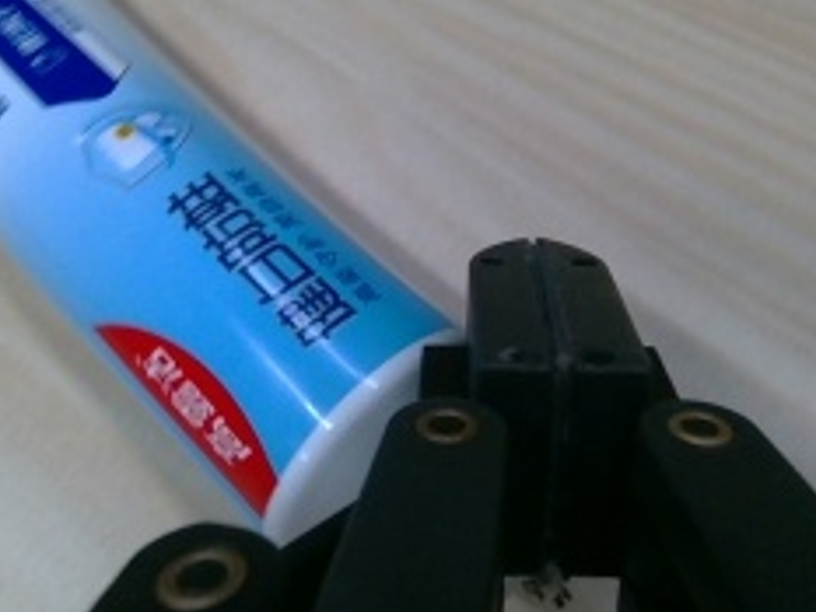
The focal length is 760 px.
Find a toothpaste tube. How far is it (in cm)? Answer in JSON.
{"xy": [225, 295], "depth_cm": 11.5}
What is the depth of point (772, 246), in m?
0.138
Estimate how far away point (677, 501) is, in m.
0.060
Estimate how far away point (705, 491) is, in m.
0.061
